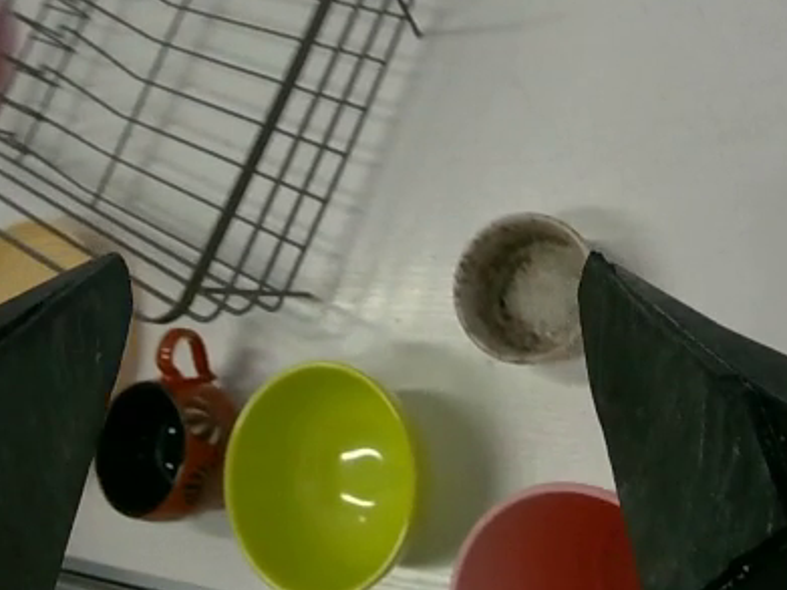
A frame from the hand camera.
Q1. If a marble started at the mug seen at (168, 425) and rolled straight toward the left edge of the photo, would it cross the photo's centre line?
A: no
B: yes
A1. A

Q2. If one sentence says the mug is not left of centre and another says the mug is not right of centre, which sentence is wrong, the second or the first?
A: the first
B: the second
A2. A

